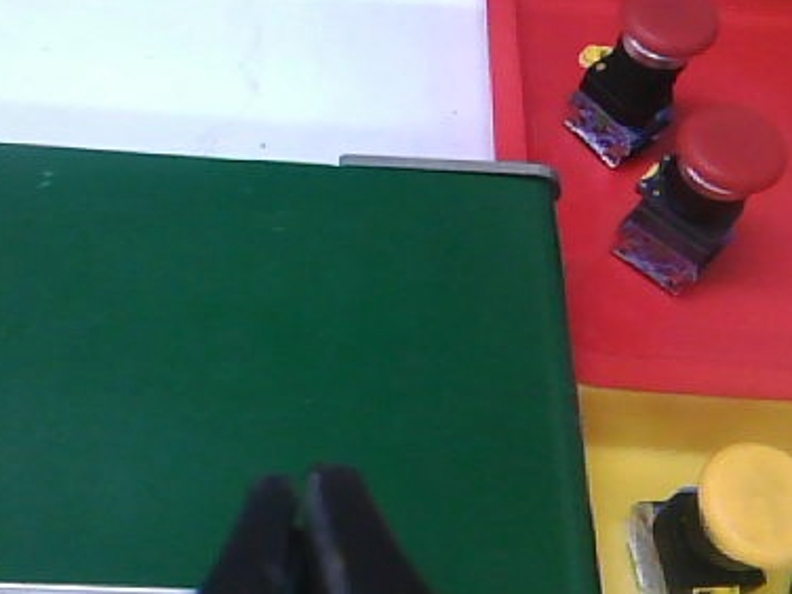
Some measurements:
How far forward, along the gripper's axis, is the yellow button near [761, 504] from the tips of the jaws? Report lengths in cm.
It's 16.1 centimeters.
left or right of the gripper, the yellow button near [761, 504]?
Right, no doubt.
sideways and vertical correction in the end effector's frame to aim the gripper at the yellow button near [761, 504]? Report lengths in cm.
It's 12.9 centimeters to the right and 9.8 centimeters down in the gripper's frame.
